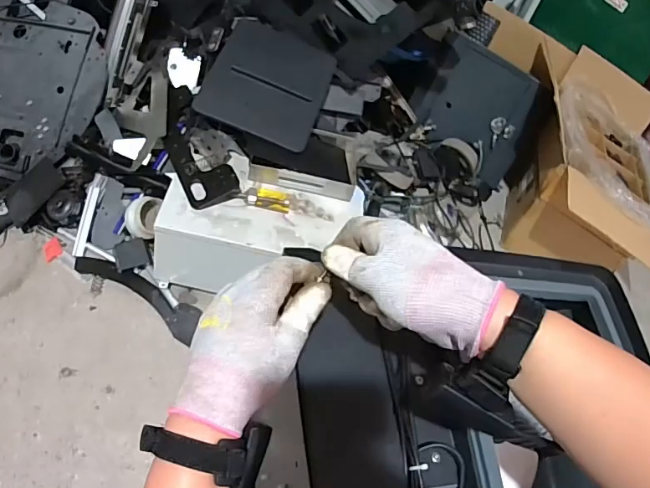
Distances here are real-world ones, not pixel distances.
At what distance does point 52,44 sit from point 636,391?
1377 mm

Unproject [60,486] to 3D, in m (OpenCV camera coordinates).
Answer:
(-0.498, 0.438, 0.790)

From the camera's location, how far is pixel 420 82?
159.1 centimetres

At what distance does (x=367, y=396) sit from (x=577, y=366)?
0.193m

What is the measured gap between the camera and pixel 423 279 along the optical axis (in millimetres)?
339

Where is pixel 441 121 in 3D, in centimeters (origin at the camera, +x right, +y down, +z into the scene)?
(37.3, -40.2, 159.7)

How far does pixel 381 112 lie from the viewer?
153.9 cm

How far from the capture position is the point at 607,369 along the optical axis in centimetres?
30.0

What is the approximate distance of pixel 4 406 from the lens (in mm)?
850

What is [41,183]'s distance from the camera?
113.6 cm

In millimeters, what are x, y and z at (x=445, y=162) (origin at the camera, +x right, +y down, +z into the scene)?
(357, -249, 1494)

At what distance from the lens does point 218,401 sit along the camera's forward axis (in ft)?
1.138

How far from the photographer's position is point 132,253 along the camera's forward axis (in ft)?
3.668

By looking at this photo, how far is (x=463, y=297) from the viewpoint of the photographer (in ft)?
1.093

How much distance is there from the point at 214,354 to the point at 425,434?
0.211 meters
